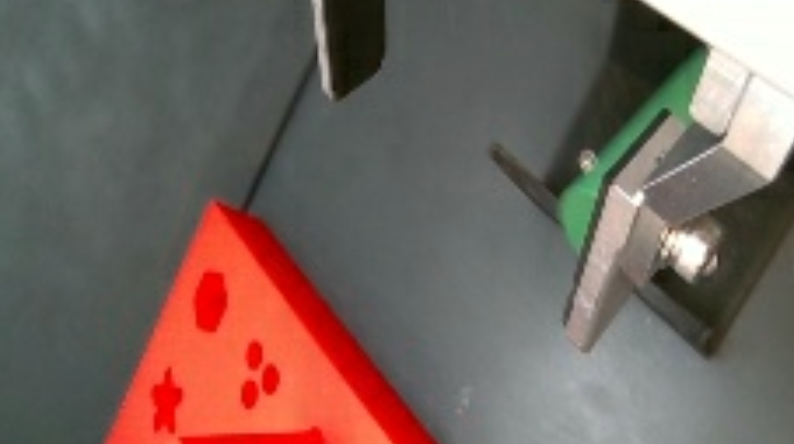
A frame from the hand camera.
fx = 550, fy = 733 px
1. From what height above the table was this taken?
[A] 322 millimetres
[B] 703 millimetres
[A] 322 millimetres
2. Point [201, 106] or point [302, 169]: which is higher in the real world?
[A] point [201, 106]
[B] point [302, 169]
[A] point [201, 106]
